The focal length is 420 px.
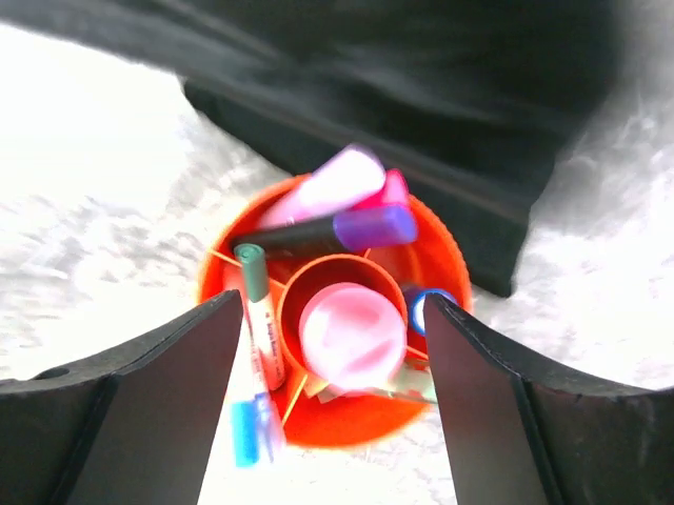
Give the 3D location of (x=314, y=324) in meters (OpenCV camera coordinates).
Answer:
(-0.012, 0.030, 0.167)

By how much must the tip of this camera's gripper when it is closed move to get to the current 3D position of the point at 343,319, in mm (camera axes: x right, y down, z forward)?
(5, 9, 18)

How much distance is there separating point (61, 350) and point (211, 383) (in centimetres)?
24.7

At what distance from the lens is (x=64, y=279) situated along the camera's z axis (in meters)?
0.300

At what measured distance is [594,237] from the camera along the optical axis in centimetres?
33.6

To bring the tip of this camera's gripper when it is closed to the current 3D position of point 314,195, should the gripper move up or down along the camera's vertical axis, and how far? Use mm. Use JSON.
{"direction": "up", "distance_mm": 46}

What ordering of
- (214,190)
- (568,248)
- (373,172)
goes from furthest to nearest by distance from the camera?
(568,248), (214,190), (373,172)

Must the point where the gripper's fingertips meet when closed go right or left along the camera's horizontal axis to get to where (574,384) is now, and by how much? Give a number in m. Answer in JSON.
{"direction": "right", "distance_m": 0.043}

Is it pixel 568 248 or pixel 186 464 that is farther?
pixel 568 248

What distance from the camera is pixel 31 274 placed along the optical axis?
0.979 feet

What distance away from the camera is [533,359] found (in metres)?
0.086

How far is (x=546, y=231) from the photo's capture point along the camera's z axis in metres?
0.333

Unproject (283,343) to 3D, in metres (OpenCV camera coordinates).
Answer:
(-0.028, 0.043, 0.190)

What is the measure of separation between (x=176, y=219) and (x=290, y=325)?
0.162m

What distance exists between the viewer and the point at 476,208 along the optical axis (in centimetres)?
29.7

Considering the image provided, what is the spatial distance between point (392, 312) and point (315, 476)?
0.200 metres

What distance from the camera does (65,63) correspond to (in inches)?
12.18

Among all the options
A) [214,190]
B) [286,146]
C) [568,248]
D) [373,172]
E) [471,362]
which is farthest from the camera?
[568,248]

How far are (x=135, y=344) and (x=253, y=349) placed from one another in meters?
0.127

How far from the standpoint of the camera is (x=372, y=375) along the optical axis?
168 millimetres

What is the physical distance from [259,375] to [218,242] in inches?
2.82

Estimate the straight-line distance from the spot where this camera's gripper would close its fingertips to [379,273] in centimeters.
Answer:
5.6

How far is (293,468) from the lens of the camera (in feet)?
1.001

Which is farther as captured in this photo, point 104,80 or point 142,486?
point 104,80

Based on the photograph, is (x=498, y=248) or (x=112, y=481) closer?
(x=112, y=481)

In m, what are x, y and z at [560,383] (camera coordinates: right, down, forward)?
(0.036, 0.022, 0.069)

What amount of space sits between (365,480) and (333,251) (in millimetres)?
200
